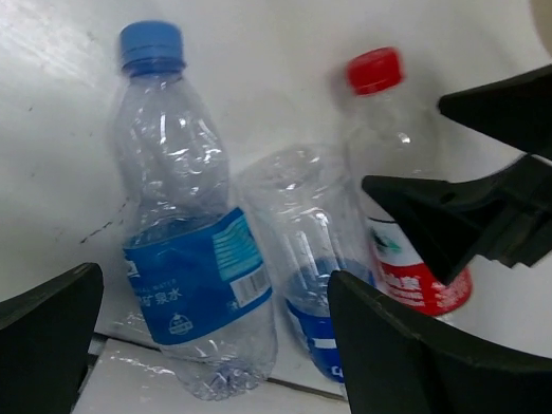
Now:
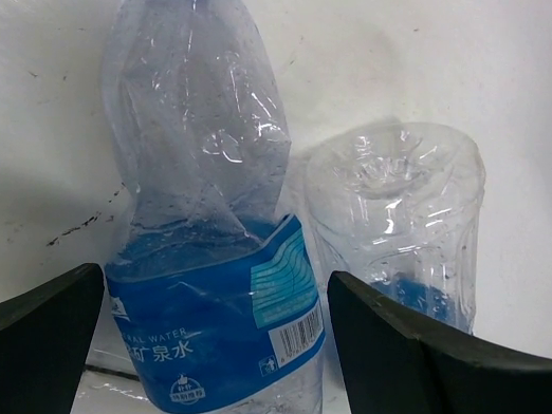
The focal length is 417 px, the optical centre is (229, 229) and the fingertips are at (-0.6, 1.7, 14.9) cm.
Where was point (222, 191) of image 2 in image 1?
[190, 191]
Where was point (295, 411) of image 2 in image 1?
[255, 341]
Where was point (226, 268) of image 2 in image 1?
[197, 235]
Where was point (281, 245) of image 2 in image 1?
[231, 223]
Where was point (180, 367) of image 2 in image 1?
[174, 306]
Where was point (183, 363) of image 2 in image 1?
[176, 304]
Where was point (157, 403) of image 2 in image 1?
[160, 341]
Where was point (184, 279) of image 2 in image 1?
[172, 245]
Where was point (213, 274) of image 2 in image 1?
[189, 239]
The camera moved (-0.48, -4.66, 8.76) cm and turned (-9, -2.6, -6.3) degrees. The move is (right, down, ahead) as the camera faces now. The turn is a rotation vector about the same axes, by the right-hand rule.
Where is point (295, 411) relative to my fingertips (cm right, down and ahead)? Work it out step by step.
Same point in image 1: (255, 341)
Lens distortion: small
Without the rotation = (255, 341) rotated by (9, 2.6, 6.3) degrees = (264, 277)
Parallax in y = 277 - 411 = -134 px
Pixels from centre = 277 - 229 = 48 px
Depth = (focal length * move down - pixels from centre * move ahead) / parallax = (417 * (-4.66) - 48 * 8.76) / (-134) = (-1943.22 - 420.48) / (-134) = -2363.7 / (-134) = 17.6 cm
Right of the camera = (x - centre x) * depth / focal length = (295 - 229) * 17.6 / 417 = 2.8 cm
Down from the camera = (y - centre y) * depth / focal length = (411 - 229) * 17.6 / 417 = 7.7 cm
Offset = (right, down, depth) - fingertips = (2.8, 7.7, 17.6) - (-0.6, 1.7, 14.9) = (3.4, 6.0, 2.7) cm
Would closing now pinch that exact spot? no
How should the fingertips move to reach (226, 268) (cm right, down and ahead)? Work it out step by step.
Same point in image 1: (197, 235)
Lens distortion: small
Without the rotation = (197, 235) rotated by (9, 2.6, 6.3) degrees = (219, 167)
Parallax in y = 167 - 268 = -101 px
Pixels from centre = 167 - 229 = -62 px
Depth = (focal length * move down - pixels from centre * move ahead) / parallax = (417 * (-4.66) - (-62) * 8.76) / (-101) = (-1943.22 - (-543.12)) / (-101) = -1400.1 / (-101) = 13.9 cm
Right of the camera = (x - centre x) * depth / focal length = (226 - 229) * 13.9 / 417 = -0.1 cm
Down from the camera = (y - centre y) * depth / focal length = (268 - 229) * 13.9 / 417 = 1.3 cm
Offset = (right, down, depth) - fingertips = (-0.1, 1.3, 13.9) - (-0.6, 1.7, 14.9) = (0.5, -0.4, -1.0) cm
Would closing now pinch that exact spot? maybe
